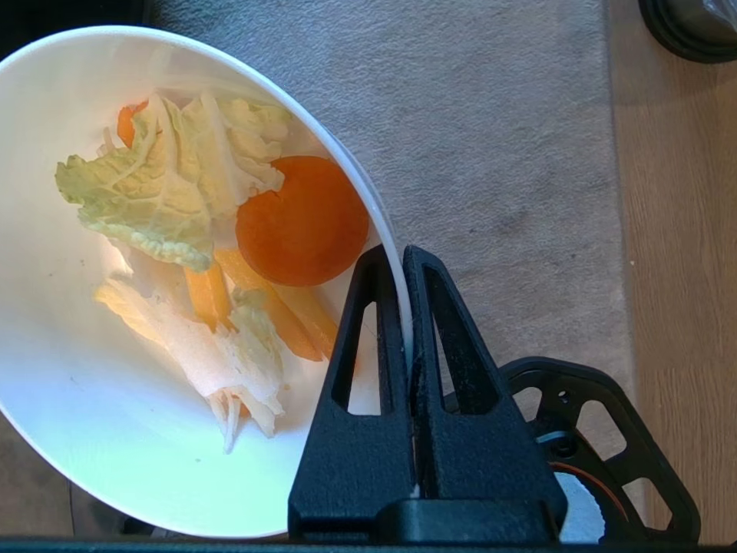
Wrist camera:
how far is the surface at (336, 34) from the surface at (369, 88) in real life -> About 8.4 cm, straight-line.
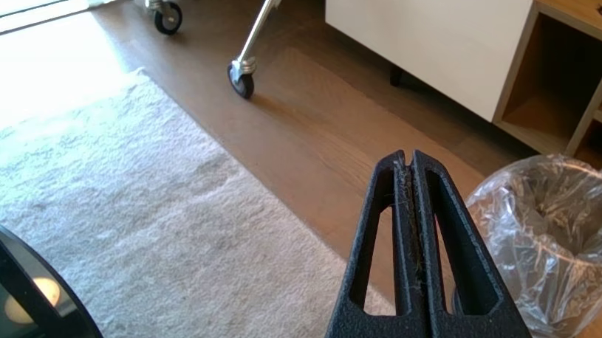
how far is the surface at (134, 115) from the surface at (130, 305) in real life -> About 56.8 cm, straight-line.
